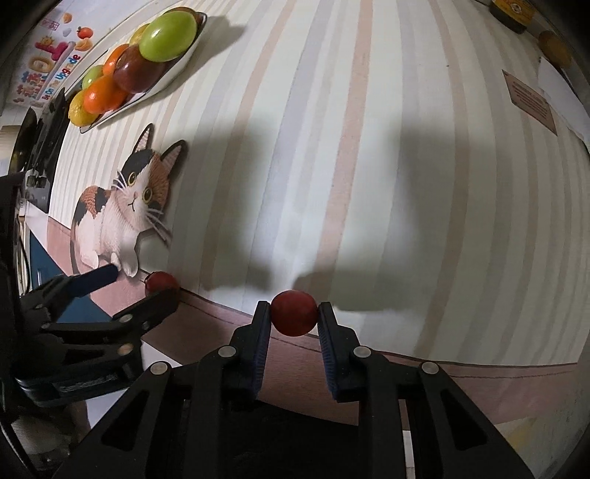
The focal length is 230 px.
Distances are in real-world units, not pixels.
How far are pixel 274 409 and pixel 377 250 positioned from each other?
0.153m

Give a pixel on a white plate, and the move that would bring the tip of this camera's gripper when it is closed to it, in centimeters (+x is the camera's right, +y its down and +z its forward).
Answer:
(172, 72), offset (-12.1, -21.4, 2.1)

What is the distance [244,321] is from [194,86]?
0.743 ft

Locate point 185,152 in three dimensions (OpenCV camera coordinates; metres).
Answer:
(-0.095, -0.086, 0.171)

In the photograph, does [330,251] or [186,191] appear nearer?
[330,251]

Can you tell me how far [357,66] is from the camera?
5.21 inches

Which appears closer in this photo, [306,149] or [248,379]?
[248,379]

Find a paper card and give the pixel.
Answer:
[531,100]

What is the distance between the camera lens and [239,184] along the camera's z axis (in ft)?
0.521

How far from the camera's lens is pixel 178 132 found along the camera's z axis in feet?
0.568

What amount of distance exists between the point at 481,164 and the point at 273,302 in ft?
0.567

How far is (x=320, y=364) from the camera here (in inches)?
5.84

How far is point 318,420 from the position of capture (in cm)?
15.0

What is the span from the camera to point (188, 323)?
17.5cm

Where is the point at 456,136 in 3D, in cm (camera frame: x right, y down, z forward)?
(11.8, -8.3, 11.8)

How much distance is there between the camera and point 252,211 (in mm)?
157

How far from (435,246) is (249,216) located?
5.06 inches

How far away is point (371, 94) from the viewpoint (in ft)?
0.434
